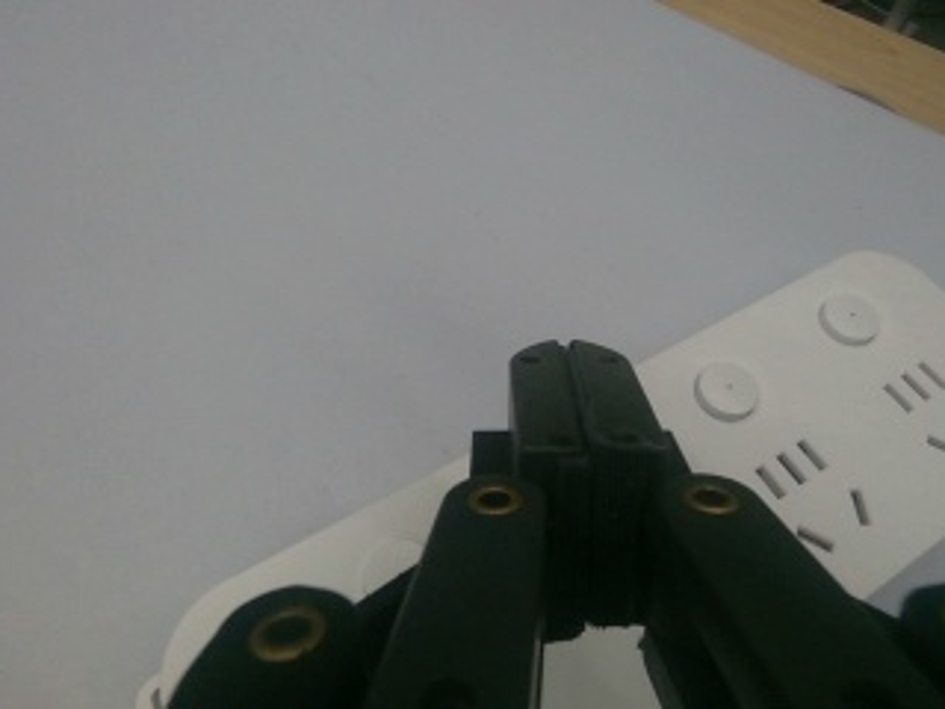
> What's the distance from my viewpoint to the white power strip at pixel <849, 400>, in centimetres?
14.9 centimetres
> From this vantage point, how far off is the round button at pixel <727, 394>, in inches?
5.8 inches
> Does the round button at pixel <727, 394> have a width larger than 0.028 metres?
Nope
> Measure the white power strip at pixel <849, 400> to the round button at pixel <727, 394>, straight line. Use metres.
0.030 metres
